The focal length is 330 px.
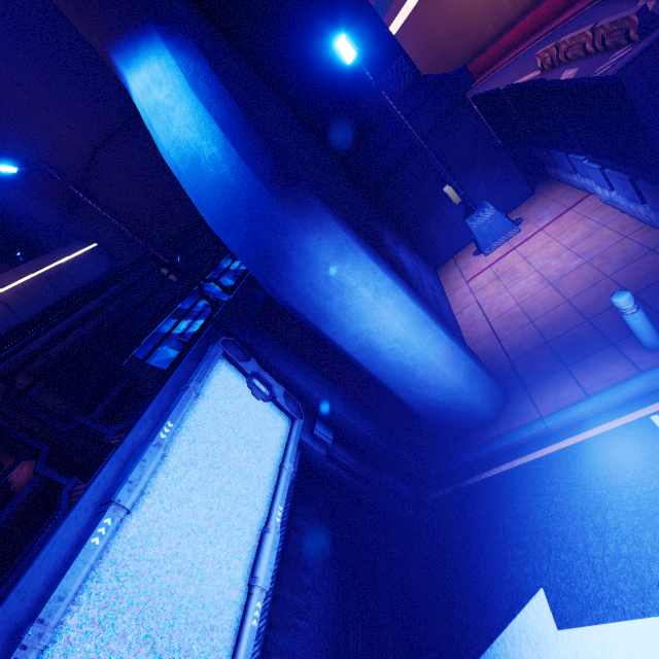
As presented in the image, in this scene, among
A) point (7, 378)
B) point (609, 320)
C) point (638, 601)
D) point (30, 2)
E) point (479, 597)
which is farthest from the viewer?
point (30, 2)

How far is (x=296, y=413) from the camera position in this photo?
451 cm

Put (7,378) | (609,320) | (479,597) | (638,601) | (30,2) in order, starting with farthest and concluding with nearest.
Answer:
(30,2)
(609,320)
(479,597)
(638,601)
(7,378)

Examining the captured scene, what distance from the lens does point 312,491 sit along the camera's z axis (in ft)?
17.1

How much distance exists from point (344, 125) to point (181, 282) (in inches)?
276

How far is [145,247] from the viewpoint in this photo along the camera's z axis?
9438 mm

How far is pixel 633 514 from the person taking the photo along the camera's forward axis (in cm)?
382

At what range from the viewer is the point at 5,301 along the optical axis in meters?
7.66

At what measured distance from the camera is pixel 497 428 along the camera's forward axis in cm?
559

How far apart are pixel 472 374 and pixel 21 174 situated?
1111cm

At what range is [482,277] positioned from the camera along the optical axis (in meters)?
8.77

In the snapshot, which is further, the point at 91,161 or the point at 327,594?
the point at 91,161

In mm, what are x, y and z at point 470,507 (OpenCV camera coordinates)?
(2259, 2855, 5297)

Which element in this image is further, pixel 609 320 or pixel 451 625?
pixel 609 320

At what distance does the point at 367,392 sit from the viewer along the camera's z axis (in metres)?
6.98

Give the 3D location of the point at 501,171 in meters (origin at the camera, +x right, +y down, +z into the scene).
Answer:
(4.85, -4.44, 9.27)

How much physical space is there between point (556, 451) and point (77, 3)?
10304 millimetres

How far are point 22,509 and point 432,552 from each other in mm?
7168

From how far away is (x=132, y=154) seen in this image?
9227 millimetres

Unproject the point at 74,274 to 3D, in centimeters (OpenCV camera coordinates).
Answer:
(-724, -156, 936)

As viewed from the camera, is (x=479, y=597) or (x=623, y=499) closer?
(x=623, y=499)

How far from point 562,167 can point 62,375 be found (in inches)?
553

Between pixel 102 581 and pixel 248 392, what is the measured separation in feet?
6.96
